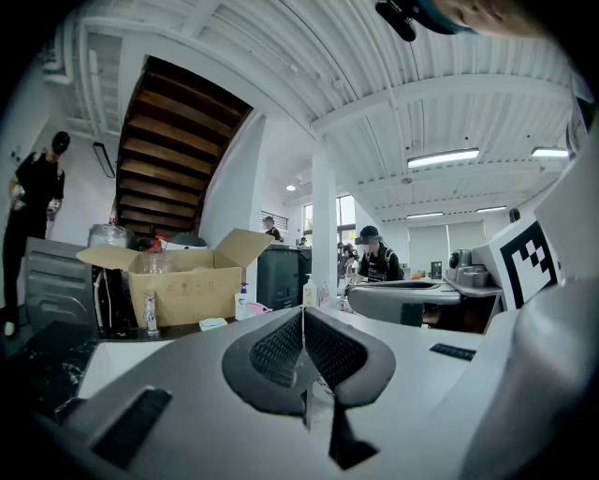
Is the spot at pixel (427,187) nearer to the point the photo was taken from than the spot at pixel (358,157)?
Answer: No
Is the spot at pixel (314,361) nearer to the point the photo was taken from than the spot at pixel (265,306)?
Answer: Yes
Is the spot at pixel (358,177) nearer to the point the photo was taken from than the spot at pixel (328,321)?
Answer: No
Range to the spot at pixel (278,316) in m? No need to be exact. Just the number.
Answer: 0.1
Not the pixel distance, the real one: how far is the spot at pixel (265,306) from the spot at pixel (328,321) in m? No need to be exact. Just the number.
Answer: 1.3
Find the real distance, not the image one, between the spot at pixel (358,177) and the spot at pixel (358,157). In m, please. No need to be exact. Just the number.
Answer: 0.7
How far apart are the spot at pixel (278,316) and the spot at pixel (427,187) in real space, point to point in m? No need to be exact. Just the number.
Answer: 4.3
